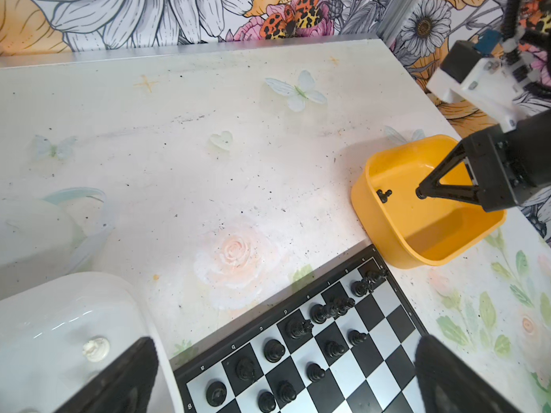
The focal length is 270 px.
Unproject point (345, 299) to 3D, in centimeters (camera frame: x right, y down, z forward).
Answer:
(8.3, 10.2, 31.2)

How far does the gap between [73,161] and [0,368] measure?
197 millimetres

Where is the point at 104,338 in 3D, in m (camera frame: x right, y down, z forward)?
(-0.155, 0.112, 0.254)

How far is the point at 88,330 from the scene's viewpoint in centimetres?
25.6

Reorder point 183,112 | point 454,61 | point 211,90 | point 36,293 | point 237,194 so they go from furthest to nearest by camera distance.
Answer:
point 211,90 → point 183,112 → point 237,194 → point 454,61 → point 36,293

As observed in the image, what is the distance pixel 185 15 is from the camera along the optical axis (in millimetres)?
443

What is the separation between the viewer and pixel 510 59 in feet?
0.71

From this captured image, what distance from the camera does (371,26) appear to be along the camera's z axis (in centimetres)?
68.5

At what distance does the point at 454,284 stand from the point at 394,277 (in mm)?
108

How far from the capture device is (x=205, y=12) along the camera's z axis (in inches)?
17.84

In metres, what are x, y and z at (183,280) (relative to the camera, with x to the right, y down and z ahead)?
(-0.100, 0.076, 0.300)

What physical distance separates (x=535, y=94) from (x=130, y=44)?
0.53 m

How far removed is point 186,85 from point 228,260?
0.27m

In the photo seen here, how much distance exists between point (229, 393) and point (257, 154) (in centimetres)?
27.8

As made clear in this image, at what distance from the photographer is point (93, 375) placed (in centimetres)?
24.4

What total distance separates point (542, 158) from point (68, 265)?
43.4 cm

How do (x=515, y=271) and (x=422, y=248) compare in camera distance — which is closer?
(x=422, y=248)

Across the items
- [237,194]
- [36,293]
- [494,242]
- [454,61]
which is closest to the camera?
[36,293]

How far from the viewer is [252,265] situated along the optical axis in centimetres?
32.7

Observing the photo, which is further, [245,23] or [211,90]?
[245,23]

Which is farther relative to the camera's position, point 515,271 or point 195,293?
point 515,271

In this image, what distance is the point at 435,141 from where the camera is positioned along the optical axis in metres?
0.44

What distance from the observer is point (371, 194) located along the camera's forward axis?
13.69 inches
